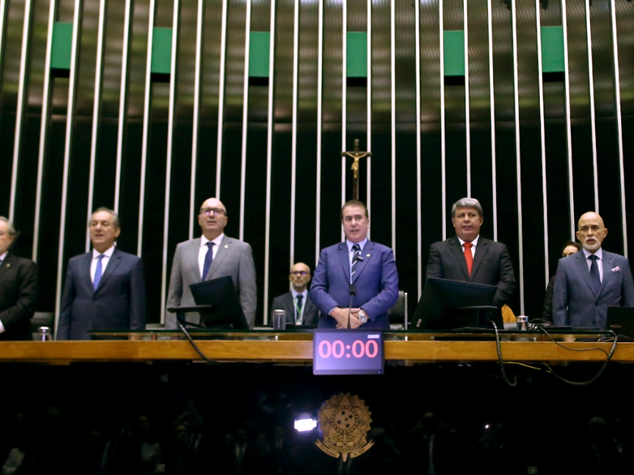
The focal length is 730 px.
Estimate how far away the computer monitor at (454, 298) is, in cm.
254.3
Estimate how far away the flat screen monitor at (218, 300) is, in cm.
265.2
